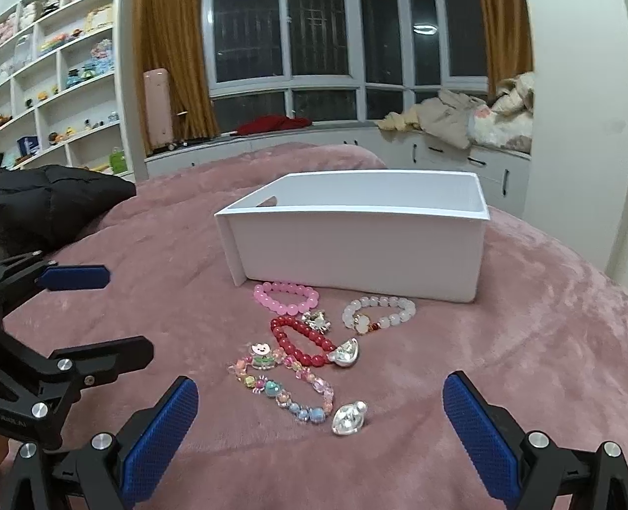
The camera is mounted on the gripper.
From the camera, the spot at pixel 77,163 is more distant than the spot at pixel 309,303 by 96 centimeters.
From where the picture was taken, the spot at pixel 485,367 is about 20 centimeters away.
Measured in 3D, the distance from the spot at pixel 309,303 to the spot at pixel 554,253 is 35 centimeters.
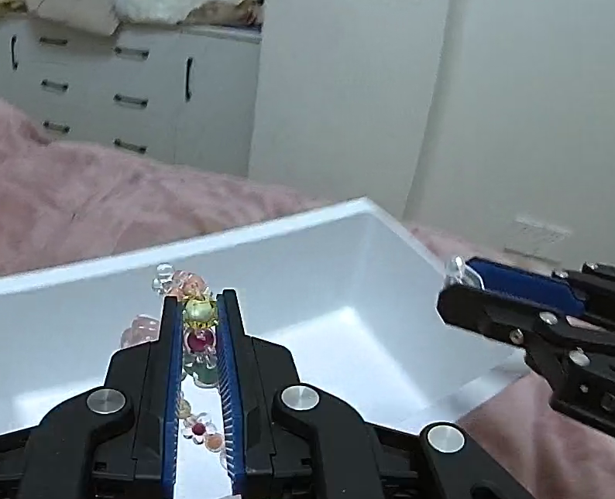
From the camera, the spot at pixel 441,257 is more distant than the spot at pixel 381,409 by 14 centimeters.
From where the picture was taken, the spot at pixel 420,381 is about 33 centimeters away.
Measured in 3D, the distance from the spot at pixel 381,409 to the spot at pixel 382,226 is 13 centimeters.
